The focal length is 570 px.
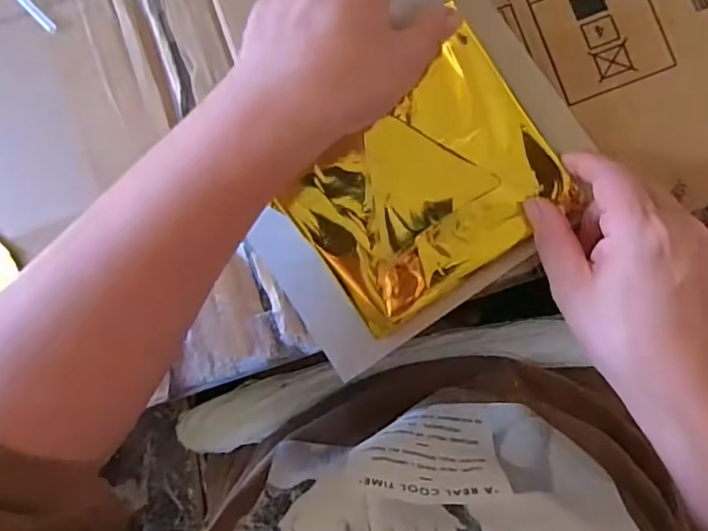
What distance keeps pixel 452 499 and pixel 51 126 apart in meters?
0.32

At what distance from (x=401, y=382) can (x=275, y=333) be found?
165 millimetres

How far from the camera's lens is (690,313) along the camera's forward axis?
23.8 centimetres

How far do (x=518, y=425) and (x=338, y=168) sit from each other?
7.84 inches

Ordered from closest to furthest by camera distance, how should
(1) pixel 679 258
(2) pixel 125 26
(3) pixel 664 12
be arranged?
(1) pixel 679 258 < (3) pixel 664 12 < (2) pixel 125 26

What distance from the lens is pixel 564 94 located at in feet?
1.01

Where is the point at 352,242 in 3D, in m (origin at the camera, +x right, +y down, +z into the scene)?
(0.000, -0.013, 0.312)

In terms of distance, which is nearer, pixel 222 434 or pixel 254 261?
pixel 254 261

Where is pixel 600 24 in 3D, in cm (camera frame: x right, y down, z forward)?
(14.2, -13.9, 30.7)

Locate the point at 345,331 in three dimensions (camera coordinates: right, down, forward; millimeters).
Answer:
(-4, 37, 328)

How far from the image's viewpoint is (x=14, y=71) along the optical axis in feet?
1.16

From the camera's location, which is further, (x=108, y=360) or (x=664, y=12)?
(x=664, y=12)

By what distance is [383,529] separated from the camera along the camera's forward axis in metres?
0.27

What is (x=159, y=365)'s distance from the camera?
26.6 centimetres

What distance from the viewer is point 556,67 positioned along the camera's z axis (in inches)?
12.20

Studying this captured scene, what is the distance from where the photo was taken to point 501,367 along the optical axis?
47.4 cm

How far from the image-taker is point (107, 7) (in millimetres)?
347

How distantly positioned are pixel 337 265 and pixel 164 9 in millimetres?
192

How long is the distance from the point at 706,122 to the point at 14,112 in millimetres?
410

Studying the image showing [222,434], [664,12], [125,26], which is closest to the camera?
[664,12]

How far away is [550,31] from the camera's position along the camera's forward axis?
0.31 meters

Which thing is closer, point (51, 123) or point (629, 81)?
point (629, 81)

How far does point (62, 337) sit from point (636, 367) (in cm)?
23.5
